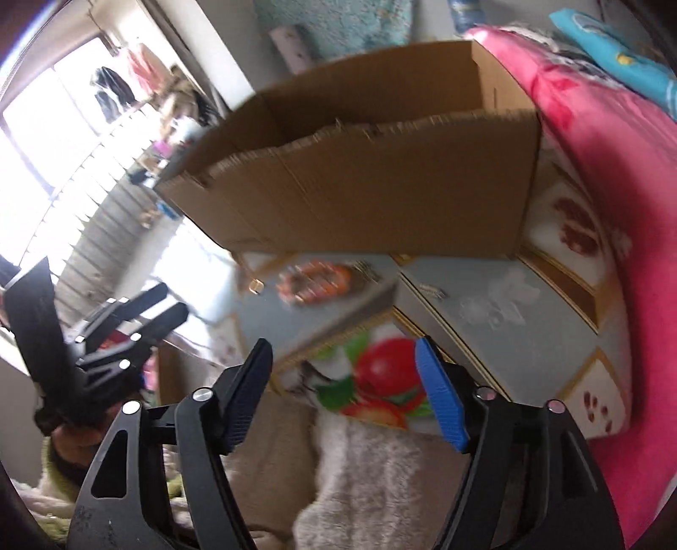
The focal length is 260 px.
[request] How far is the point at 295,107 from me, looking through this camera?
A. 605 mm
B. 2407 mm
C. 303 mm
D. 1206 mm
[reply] C
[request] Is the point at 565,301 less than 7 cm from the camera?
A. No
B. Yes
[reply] A
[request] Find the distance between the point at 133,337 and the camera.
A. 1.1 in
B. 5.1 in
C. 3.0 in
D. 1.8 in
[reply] B
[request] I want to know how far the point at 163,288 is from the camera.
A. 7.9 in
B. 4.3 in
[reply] A
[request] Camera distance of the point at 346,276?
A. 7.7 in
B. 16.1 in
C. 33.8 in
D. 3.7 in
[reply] A
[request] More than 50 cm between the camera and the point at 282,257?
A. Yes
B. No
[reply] B
